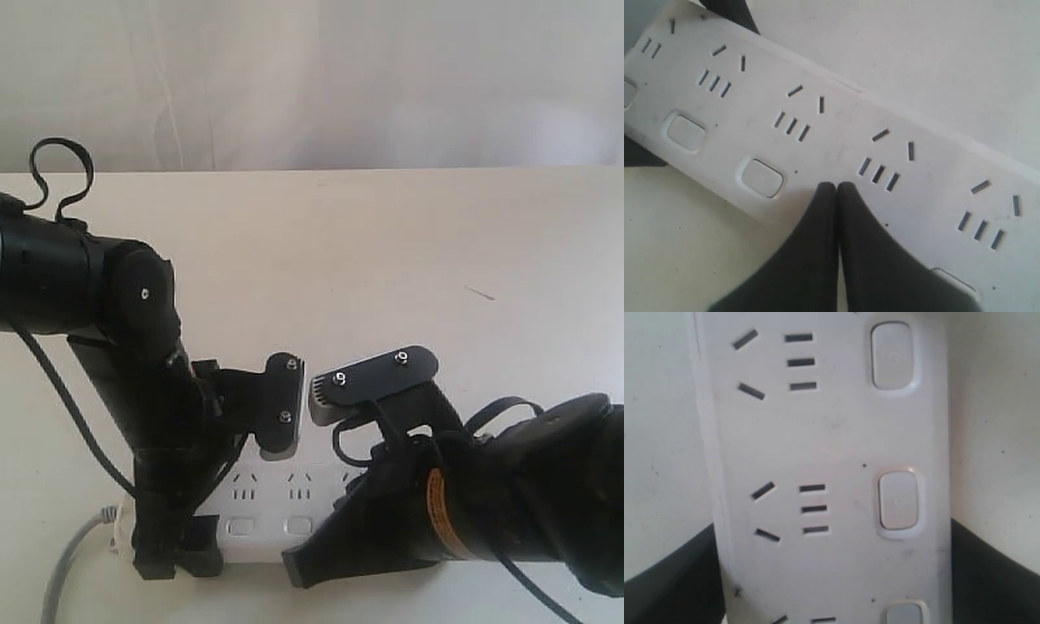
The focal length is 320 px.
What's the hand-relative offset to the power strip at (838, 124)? Right: 0.4 centimetres, up: 3.7 centimetres and forward: 1.4 centimetres
